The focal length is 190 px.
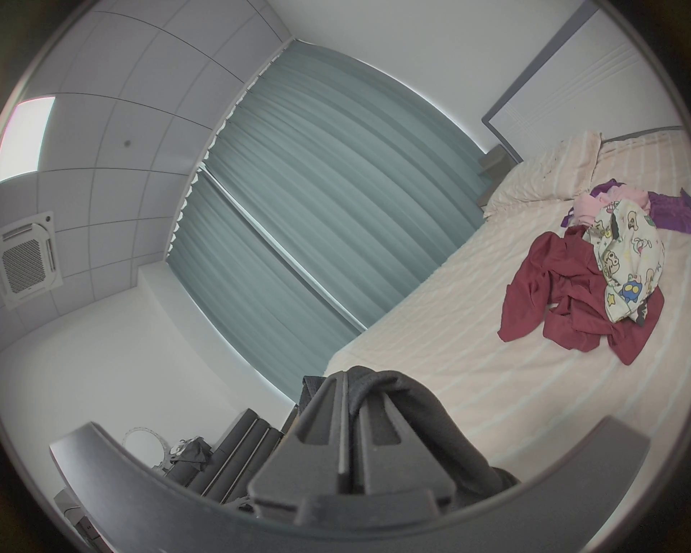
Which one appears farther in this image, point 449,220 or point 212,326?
point 212,326

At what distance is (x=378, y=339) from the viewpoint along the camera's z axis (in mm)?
1040

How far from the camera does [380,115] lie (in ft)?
3.978

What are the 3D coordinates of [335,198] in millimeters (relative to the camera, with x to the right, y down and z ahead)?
(-72, -638, 1464)

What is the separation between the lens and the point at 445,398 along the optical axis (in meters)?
0.389

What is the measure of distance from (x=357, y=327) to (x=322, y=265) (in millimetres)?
643

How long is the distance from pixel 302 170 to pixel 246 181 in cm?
62.9

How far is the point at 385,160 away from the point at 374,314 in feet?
4.255

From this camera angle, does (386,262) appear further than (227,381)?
No

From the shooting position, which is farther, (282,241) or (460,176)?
(282,241)

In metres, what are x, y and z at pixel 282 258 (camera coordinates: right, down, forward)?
(-0.584, -0.169, 1.701)

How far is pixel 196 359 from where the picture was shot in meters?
1.791

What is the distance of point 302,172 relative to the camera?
1465 mm

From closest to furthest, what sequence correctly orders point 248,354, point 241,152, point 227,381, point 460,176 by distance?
point 460,176 → point 241,152 → point 227,381 → point 248,354

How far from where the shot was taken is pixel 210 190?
171.1cm

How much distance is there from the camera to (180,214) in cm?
191.6

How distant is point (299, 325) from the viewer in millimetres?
1862

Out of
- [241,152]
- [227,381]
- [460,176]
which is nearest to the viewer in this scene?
[460,176]

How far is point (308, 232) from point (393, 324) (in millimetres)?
1050

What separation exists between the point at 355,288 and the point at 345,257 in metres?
0.286

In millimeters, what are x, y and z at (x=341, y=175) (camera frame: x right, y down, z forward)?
(-30, -823, 1406)

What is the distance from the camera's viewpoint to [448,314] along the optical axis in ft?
2.201

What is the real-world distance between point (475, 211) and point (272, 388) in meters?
2.996
